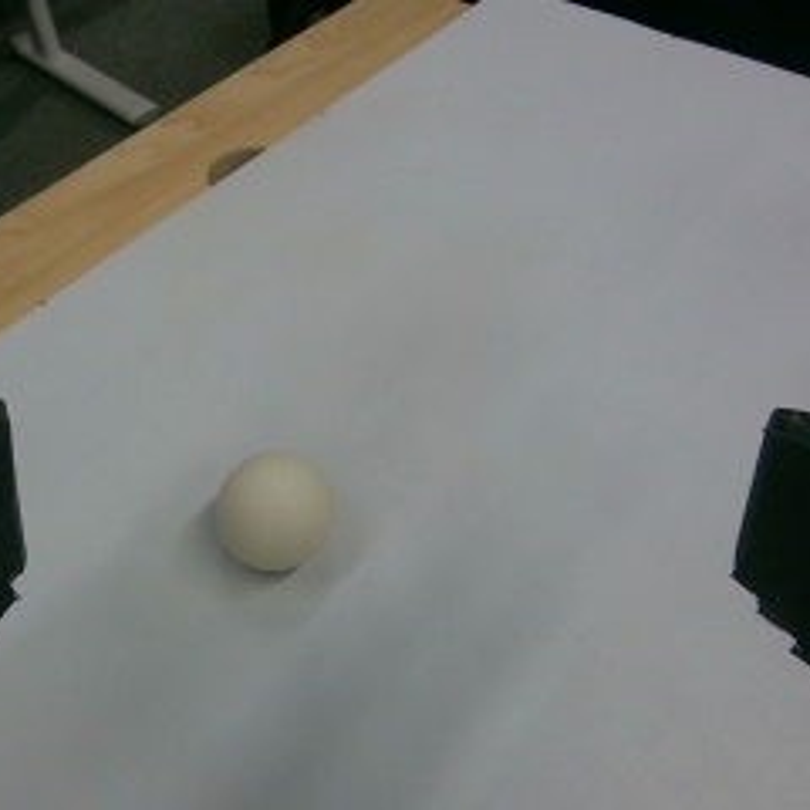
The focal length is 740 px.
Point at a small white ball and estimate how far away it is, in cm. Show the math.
Pixel: (271, 511)
Edge pixels: (229, 556), (320, 466)
Apparent size = √((320 − 229)² + (556 − 466)²) = 128 px
True size ≈ 4.3 cm
Depth = focal length × true size ÷ apparent size = 740 × 4.3 ÷ 128 = 24.9 cm
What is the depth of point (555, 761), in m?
0.221
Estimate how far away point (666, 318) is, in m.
0.325
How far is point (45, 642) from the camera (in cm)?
24.9
